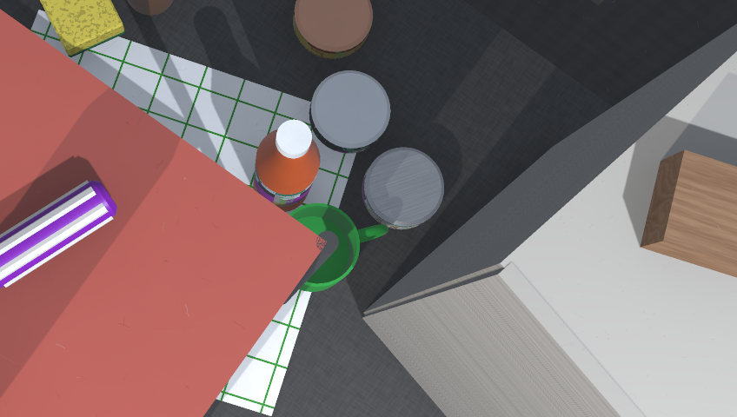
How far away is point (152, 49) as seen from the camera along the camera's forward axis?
105.8 cm

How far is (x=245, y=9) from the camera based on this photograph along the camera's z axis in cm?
108.0

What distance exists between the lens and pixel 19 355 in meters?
0.504

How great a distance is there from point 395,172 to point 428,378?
220 mm

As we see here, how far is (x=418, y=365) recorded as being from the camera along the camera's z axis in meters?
0.951

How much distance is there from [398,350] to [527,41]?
0.622m

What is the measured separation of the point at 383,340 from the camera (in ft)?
3.375

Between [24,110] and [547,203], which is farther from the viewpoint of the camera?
[547,203]

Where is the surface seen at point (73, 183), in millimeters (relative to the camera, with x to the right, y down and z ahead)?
(-156, -13, 520)

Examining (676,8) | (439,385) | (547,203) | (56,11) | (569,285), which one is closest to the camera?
(569,285)

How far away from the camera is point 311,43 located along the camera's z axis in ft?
3.448

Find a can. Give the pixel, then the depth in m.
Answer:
(349, 111), 1.041 m

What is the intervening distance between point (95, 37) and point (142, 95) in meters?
0.077

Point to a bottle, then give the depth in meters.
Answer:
(287, 165), 0.872 meters

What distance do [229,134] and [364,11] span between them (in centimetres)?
19.7

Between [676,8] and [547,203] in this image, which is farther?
[676,8]

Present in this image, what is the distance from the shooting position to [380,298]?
1.037 m

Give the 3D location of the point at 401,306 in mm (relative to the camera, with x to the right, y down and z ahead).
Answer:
(27, 80, 803)

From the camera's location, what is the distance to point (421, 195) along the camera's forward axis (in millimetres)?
1039
